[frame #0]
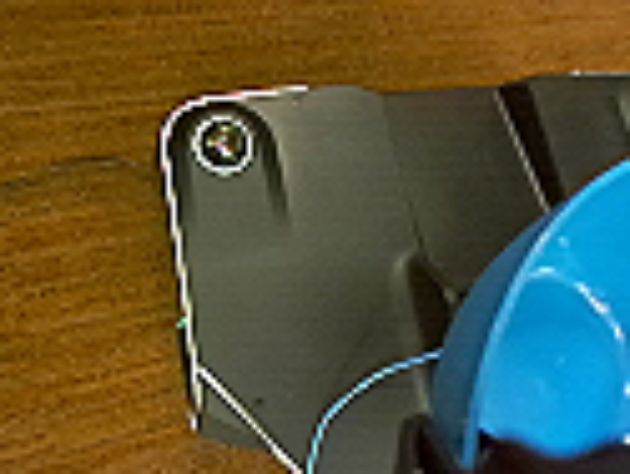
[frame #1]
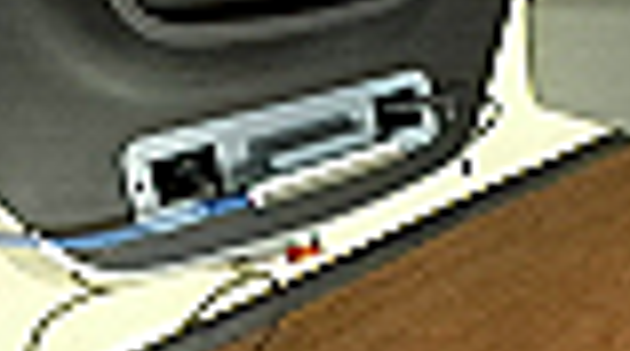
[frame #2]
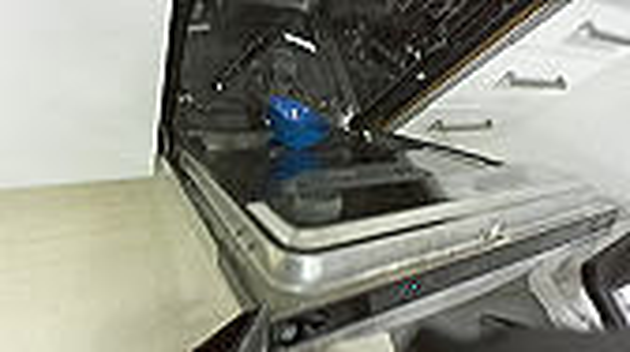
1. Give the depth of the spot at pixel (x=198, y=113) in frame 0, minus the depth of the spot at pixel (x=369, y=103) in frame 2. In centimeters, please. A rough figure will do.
-60 cm
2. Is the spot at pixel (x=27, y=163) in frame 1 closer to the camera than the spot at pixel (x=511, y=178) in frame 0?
Yep
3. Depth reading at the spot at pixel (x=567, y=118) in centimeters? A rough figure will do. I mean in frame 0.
53 cm
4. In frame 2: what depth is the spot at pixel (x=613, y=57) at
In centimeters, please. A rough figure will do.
86 cm
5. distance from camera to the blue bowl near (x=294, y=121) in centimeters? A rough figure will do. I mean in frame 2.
89 cm
